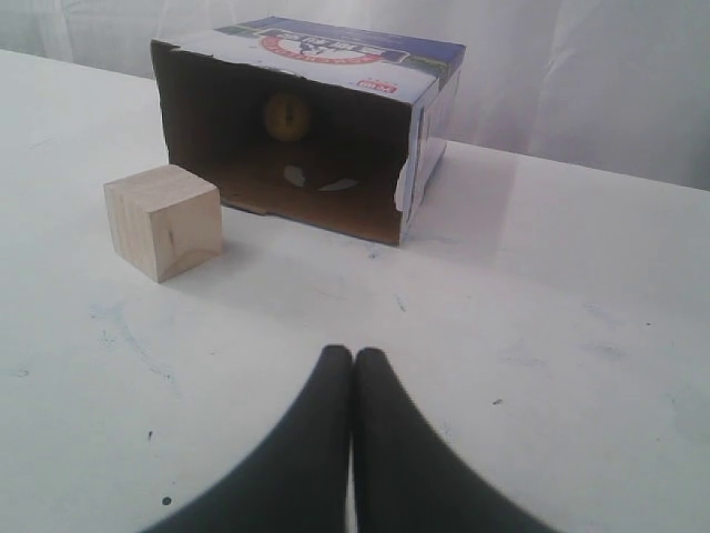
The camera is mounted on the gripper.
the yellow tennis ball or the box at x=378, y=91 in front	the box
the pale wooden cube width estimate	3.6 in
depth to the pale wooden cube	15.5 in
true width of the yellow tennis ball	2.1 in
